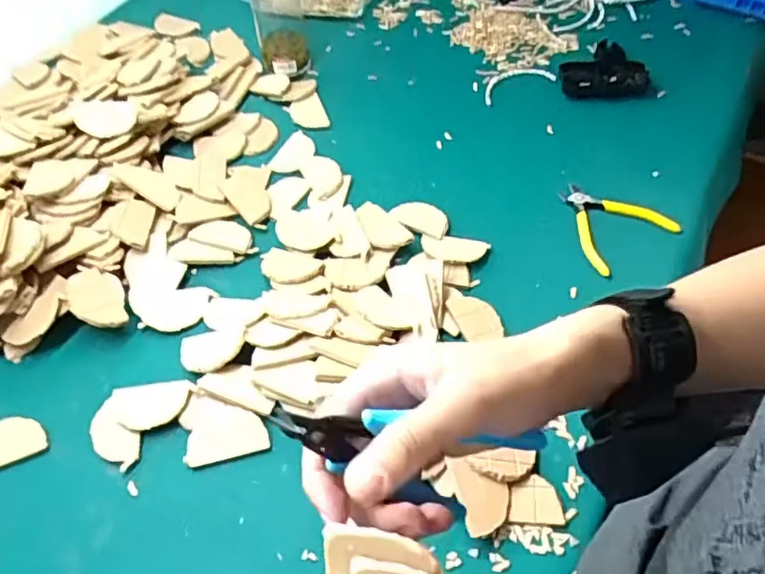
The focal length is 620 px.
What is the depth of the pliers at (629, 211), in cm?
67.9
